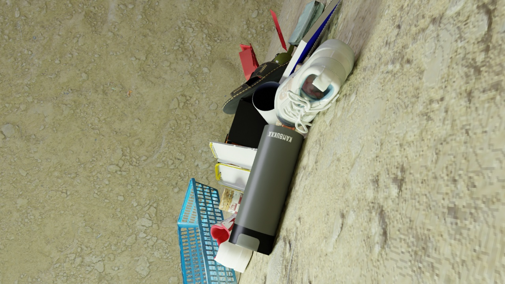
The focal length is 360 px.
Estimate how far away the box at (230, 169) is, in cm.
90.6
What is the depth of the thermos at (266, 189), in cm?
70.6
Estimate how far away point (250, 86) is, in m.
1.013
